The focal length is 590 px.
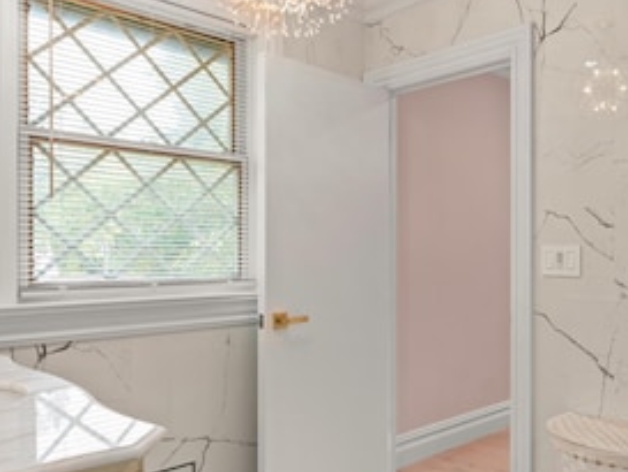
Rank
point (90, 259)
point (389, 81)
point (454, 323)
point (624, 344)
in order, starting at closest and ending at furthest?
point (624, 344), point (90, 259), point (389, 81), point (454, 323)

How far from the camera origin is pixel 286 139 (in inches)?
98.5

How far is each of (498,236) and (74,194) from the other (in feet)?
8.69

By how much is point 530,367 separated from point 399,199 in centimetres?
132

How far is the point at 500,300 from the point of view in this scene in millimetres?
3854

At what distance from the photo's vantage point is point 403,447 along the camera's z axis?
3153 mm

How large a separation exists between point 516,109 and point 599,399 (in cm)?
115

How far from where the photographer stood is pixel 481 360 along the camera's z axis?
3.68 m

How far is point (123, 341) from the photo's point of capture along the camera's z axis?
7.39 feet

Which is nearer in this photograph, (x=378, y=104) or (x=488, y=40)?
(x=488, y=40)

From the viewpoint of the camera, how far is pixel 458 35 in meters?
2.52

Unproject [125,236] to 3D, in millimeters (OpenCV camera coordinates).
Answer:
(-690, 7, 2353)

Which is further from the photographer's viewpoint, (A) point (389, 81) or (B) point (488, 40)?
(A) point (389, 81)

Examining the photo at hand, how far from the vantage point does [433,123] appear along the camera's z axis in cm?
342

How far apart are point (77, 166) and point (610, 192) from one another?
6.26ft

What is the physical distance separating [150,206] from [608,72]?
1.79 m

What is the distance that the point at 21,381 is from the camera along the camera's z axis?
1570mm

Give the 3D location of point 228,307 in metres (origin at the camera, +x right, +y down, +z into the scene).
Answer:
(-0.33, 0.30, 2.51)

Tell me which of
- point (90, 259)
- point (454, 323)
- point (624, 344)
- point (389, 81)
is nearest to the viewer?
point (624, 344)

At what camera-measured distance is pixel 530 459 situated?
7.18ft

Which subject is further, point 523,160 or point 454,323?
point 454,323

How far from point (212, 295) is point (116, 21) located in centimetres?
110

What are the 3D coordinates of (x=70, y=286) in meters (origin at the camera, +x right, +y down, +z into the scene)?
(-0.83, 0.18, 2.20)
